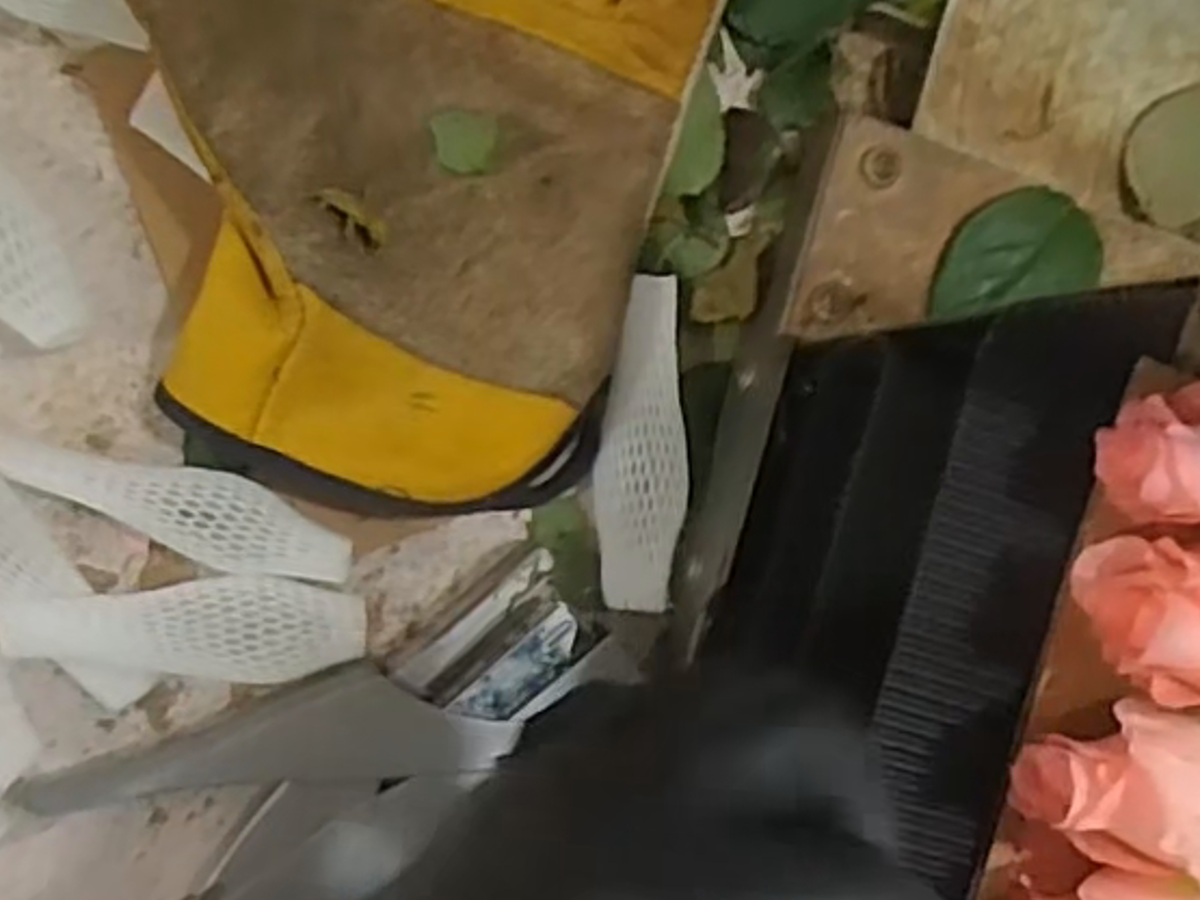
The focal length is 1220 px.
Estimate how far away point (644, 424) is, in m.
0.32
